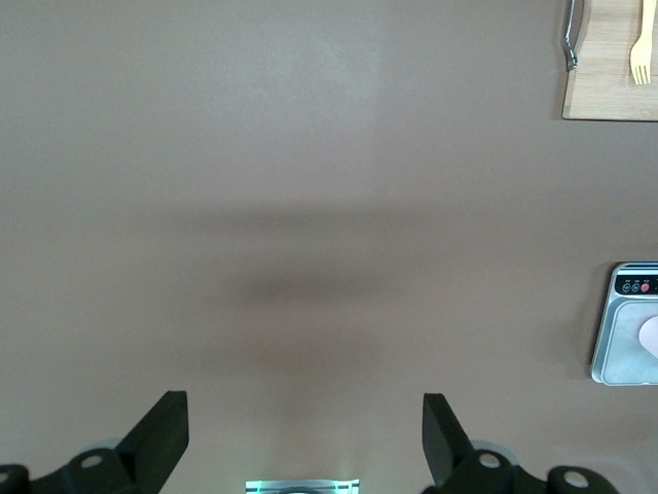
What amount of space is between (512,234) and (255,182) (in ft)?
1.22

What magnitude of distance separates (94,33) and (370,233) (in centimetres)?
41.9

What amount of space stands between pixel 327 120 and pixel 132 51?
0.25 m

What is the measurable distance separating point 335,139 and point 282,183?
9.1 cm

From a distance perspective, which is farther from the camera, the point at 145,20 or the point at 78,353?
the point at 78,353

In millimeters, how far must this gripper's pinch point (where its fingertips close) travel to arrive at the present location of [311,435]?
543

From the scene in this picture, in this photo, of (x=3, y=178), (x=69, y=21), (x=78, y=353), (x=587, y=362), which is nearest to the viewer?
(x=69, y=21)

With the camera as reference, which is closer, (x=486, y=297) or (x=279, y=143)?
(x=279, y=143)

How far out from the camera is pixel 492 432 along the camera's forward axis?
673 mm

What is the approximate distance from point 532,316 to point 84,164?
0.67 metres

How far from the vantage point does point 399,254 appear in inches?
22.50

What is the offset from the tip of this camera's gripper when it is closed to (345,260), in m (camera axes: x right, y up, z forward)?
(0.030, 0.049, 0.405)

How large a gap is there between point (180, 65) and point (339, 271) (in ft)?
1.10

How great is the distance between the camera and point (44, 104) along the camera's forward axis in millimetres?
487

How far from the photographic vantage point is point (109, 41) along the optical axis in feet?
1.55

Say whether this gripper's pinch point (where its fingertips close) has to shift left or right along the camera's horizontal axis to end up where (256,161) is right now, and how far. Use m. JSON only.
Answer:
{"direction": "left", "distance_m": 0.089}

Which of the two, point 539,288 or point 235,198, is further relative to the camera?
point 539,288

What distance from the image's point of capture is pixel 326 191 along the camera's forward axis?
1.771 ft

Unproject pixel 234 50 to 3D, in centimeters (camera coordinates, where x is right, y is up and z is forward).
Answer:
(-11.9, 24.5, 48.4)

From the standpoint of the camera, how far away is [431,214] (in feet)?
1.83

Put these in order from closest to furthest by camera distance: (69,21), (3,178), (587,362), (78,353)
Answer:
(69,21), (3,178), (78,353), (587,362)

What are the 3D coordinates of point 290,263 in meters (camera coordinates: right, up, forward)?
(-0.059, -0.018, 0.565)

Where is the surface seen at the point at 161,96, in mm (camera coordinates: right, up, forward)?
(-212, 193, 493)

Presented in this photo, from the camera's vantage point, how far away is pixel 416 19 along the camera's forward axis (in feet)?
1.60

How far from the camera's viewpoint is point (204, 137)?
510 millimetres

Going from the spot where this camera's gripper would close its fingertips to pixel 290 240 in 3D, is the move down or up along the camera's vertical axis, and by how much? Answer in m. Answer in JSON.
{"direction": "up", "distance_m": 0.078}

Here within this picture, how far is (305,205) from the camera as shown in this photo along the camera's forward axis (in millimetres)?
543
